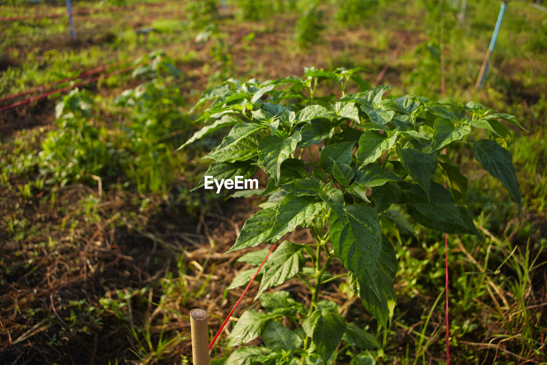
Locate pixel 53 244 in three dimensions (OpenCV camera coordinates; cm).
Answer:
(-127, 36, 215)

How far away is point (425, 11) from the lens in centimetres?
798

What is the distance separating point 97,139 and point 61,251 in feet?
3.50

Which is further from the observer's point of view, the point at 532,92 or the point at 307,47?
the point at 307,47

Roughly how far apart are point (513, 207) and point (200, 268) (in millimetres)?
2079

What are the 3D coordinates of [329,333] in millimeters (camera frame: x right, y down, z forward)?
(182, 490, 1205)

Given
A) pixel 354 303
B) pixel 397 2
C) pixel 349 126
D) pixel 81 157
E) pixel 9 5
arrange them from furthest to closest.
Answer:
pixel 397 2
pixel 9 5
pixel 81 157
pixel 354 303
pixel 349 126

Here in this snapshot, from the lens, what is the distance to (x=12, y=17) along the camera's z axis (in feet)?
15.5

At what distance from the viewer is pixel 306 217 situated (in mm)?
918

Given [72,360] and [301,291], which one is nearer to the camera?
[72,360]

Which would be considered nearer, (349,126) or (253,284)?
(349,126)

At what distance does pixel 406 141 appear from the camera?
1.14 m

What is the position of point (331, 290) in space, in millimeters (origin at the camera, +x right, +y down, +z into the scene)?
(344, 638, 2193)

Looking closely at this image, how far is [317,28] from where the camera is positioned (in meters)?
4.97

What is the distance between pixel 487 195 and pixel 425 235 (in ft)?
2.09

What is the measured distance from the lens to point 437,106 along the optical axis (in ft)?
3.65

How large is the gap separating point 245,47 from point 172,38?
120cm

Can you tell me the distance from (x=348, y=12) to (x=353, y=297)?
545cm

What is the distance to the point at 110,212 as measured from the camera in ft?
8.15

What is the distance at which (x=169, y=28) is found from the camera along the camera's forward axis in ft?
19.2

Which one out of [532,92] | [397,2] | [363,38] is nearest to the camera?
[532,92]

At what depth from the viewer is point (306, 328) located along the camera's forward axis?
1236mm

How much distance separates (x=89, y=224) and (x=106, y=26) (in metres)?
4.67
